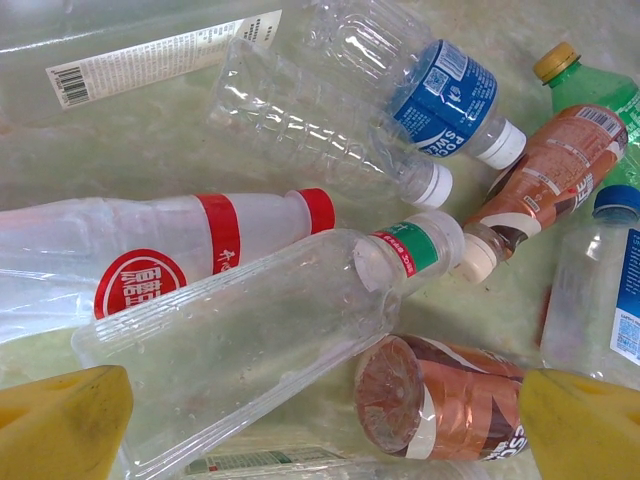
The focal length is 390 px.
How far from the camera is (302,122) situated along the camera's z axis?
204mm

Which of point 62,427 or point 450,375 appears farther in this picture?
point 450,375

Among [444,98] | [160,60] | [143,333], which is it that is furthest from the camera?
[444,98]

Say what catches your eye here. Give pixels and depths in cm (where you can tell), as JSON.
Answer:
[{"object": "brown bottle", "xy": [440, 410], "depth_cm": 17.4}, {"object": "clear bottle", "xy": [251, 341]}]

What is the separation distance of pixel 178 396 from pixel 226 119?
13.0 centimetres

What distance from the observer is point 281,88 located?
7.77 inches

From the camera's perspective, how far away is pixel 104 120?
216mm

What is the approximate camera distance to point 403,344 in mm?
191

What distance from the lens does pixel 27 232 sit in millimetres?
143

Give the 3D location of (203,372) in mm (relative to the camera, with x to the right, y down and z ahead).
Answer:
(-41, 47, 137)

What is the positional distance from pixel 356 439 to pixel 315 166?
0.513 ft

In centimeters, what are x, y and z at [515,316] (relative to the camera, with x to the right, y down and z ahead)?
(14.2, 5.6, 28.4)

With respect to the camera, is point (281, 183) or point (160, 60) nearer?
point (160, 60)

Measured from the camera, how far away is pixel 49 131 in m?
0.20

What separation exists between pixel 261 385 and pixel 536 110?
343 mm

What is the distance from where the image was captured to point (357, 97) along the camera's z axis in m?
0.25

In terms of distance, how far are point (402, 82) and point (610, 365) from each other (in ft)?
0.71

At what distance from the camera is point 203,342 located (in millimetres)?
140
